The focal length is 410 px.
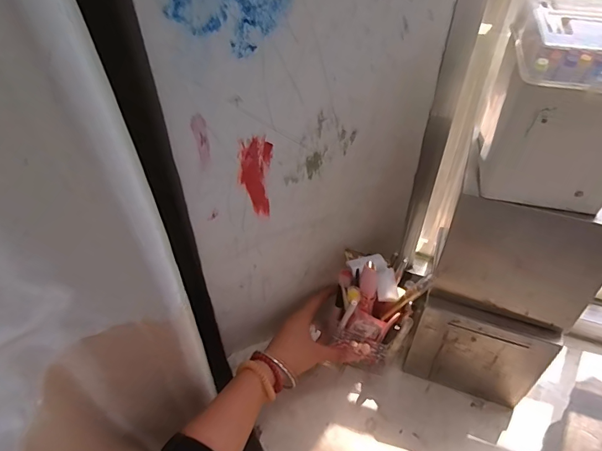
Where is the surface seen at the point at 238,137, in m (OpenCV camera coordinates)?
(-0.054, -0.077, 0.359)

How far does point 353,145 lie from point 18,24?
0.300m

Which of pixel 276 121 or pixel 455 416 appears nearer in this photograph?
pixel 276 121

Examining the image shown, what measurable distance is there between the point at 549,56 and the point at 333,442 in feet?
1.505

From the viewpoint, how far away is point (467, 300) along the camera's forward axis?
1.562 feet

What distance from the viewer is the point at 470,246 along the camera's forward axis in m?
0.429

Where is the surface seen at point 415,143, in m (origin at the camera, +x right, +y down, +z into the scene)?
(0.132, -0.094, 0.475)

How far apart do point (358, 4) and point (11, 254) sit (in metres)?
0.315

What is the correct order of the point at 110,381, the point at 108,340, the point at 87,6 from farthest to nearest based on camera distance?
1. the point at 110,381
2. the point at 108,340
3. the point at 87,6

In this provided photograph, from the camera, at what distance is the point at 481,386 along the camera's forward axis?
53.9cm

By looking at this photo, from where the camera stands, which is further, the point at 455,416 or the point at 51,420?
the point at 455,416

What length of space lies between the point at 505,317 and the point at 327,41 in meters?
0.358

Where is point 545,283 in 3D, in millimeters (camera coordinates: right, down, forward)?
(248, 59, 419)

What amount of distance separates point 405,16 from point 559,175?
19.2cm

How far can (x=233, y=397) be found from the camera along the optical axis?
17.49 inches

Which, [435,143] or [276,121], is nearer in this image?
[276,121]

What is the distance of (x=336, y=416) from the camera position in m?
0.528

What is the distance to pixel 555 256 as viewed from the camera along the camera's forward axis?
1.312 ft

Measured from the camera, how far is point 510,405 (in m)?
0.538

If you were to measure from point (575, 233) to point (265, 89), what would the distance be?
308 millimetres

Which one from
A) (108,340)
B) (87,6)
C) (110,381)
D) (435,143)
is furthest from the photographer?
(435,143)

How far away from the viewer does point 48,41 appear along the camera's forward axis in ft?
0.686

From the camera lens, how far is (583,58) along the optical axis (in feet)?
0.972
